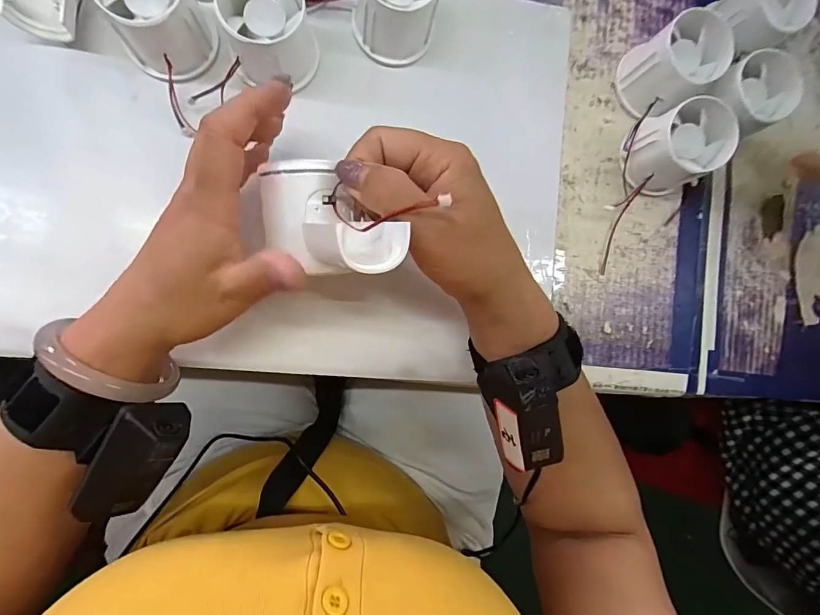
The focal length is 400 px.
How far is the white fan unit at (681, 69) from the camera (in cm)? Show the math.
Opposite edges: (621, 105), (729, 25)
True size ≈ 9.9 cm
Size in pixels = √((729 - 621)² + (105 - 25)²) = 134 px
Depth = focal length × true size / size in pixels = 400 × 9.9 / 134 = 29.6 cm
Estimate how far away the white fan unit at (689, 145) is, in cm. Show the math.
Opposite edges: (624, 175), (737, 118)
True size ≈ 9.2 cm
Size in pixels = √((737 - 624)² + (175 - 118)²) = 127 px
Depth = focal length × true size / size in pixels = 400 × 9.2 / 127 = 29.0 cm
